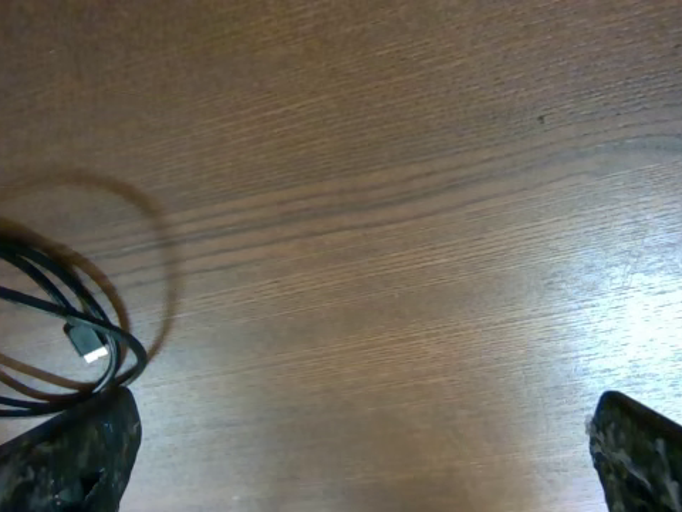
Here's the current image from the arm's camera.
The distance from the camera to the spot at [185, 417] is 31.1 centimeters.
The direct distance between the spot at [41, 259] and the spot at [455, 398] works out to 25.6 centimeters.
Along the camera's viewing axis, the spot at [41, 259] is 27.0 centimeters out.
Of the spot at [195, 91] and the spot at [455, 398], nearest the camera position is the spot at [195, 91].
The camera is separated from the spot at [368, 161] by 23.0 centimeters.
